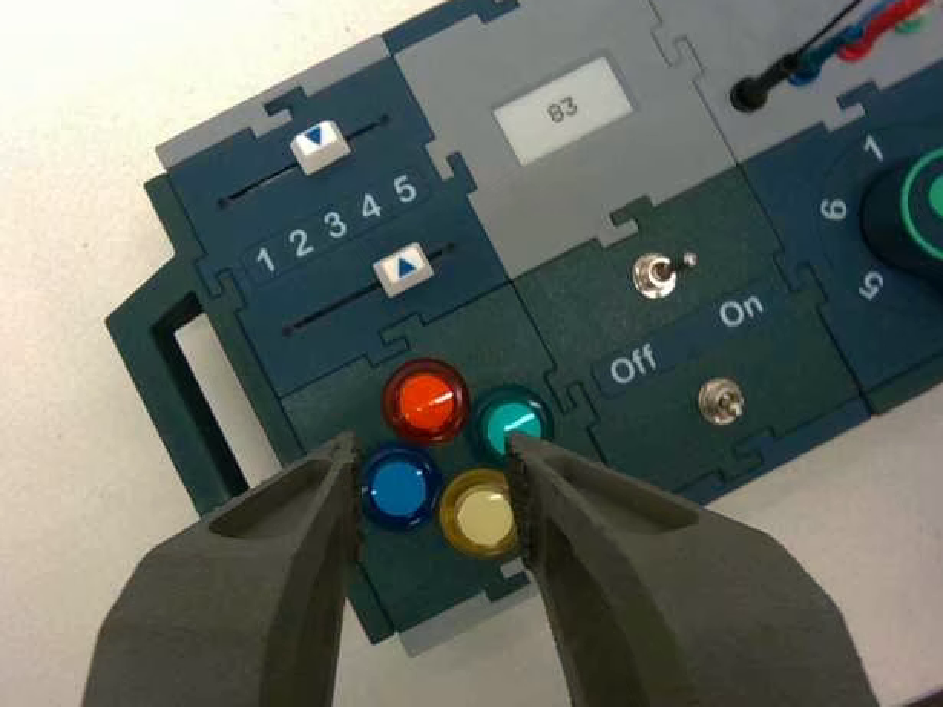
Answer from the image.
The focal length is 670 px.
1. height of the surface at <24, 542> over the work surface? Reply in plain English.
It's 0 mm up.
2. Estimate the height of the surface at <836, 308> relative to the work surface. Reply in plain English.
Its height is 76 mm.
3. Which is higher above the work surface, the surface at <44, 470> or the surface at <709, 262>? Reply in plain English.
The surface at <709, 262> is higher.
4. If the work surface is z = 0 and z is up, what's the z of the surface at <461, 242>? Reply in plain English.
It's 81 mm up.
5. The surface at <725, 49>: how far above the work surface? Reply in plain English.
It's 77 mm up.
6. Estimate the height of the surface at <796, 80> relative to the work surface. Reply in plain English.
It's 78 mm up.
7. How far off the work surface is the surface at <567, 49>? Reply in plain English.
It's 79 mm up.
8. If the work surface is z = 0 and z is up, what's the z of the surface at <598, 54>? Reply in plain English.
Its height is 79 mm.
